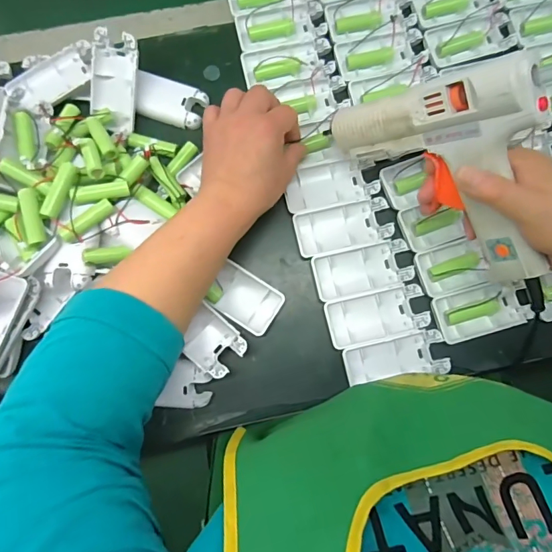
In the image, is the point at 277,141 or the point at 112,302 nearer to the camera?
the point at 112,302

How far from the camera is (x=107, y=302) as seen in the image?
0.301m

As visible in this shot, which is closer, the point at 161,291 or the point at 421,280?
the point at 161,291

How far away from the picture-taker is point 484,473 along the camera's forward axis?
26.7cm

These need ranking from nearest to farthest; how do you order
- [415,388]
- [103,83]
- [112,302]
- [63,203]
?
[112,302] → [415,388] → [63,203] → [103,83]

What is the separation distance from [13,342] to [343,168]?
0.348m

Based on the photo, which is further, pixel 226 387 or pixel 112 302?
pixel 226 387

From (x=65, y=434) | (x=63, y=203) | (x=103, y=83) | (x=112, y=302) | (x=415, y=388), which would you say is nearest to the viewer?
(x=65, y=434)

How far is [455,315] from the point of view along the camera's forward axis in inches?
16.35

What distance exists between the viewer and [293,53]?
440mm

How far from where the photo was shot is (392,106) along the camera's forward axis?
332 mm

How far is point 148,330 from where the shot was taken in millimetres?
306

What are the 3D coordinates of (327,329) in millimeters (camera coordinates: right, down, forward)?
(49, 49, 412)

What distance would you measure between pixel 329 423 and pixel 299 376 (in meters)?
0.112

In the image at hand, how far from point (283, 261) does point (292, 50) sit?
0.226 m

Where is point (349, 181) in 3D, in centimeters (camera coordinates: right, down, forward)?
(7.6, -9.8, 43.5)

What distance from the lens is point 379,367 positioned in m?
0.418

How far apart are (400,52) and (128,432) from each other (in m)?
0.444

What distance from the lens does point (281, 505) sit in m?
0.259

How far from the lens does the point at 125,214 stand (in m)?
0.387

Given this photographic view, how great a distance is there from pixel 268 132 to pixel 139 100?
15.7cm

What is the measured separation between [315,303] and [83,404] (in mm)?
221

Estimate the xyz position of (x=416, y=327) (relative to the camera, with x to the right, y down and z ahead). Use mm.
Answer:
(132, 46, 409)
